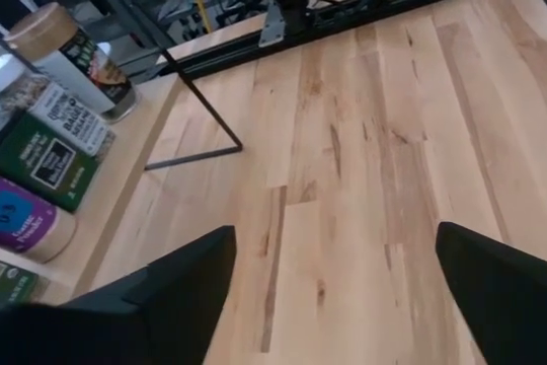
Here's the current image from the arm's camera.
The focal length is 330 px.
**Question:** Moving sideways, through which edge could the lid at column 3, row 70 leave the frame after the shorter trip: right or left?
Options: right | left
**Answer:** left

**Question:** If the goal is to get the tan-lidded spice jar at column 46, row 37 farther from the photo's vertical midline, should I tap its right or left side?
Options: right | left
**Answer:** right

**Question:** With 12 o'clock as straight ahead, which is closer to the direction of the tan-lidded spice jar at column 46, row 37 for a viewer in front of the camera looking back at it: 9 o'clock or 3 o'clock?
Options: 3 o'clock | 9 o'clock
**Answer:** 3 o'clock

